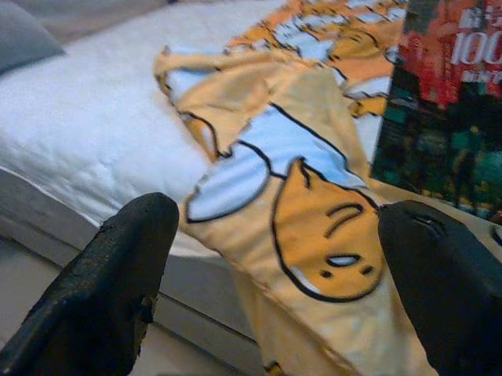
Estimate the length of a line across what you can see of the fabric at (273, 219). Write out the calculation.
Physical span ~ 19.1 cm
Opposite edges: (201, 241), (370, 191)
Span in the image = sqrt((370 - 201)**2 + (241 - 191)**2) = 176 px
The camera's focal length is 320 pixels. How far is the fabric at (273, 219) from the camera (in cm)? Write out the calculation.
Depth = focal length * physical span / span in the image = 320 * 19.1 / 176 = 34.7 cm
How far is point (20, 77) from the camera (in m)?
0.95
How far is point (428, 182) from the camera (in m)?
0.32
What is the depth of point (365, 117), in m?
0.47
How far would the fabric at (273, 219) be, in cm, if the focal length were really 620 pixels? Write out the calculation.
Depth = focal length * physical span / span in the image = 620 * 19.1 / 176 = 67.3 cm
